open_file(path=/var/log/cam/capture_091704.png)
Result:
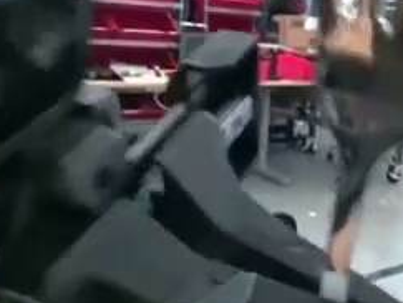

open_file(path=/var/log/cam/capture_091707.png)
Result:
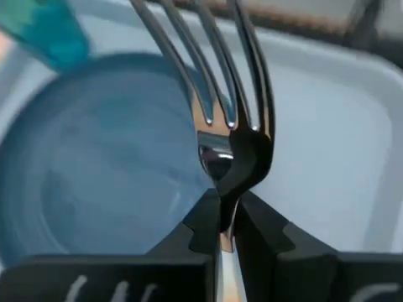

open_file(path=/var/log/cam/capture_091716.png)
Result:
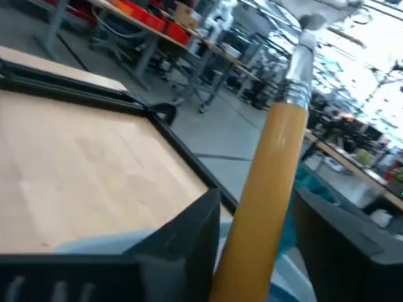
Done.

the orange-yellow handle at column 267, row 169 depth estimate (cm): 9
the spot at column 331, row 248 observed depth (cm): 7
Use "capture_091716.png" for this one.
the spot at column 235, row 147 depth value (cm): 351
